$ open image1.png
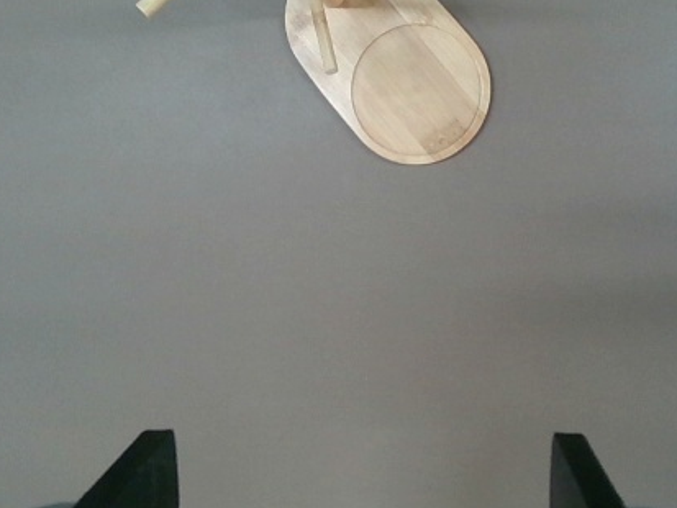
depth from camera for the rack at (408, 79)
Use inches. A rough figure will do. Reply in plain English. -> The camera is 23 in from the rack at (408, 79).
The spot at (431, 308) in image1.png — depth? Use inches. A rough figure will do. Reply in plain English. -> Approximately 25 in.
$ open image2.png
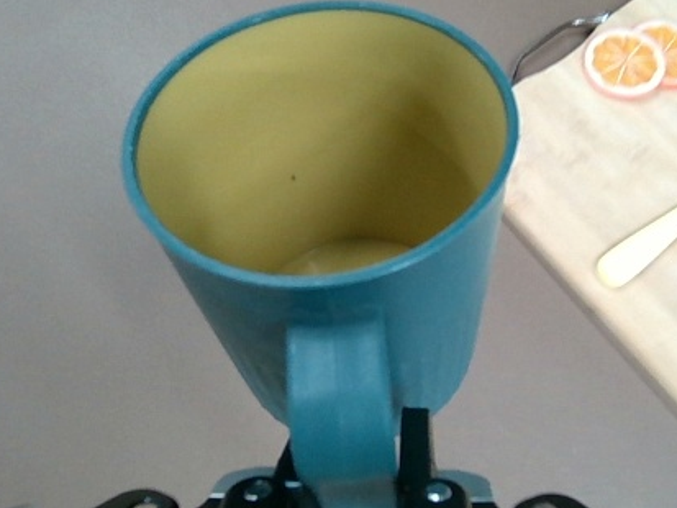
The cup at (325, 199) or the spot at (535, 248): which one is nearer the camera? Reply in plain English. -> That's the cup at (325, 199).
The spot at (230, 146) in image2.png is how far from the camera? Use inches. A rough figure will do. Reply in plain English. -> The spot at (230, 146) in image2.png sits about 7 in away.
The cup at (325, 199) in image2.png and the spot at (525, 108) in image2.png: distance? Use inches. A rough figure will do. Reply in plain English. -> Just about 11 in.
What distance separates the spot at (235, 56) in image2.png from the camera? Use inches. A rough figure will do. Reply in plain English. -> Close to 6 in.
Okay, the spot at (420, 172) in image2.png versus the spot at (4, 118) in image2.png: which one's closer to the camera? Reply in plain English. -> It looks like the spot at (420, 172) in image2.png is nearer.
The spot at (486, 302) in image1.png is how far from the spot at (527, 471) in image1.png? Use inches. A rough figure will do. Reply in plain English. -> 7 in
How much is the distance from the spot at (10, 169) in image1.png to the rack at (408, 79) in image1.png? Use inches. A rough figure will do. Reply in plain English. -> It's about 16 in.
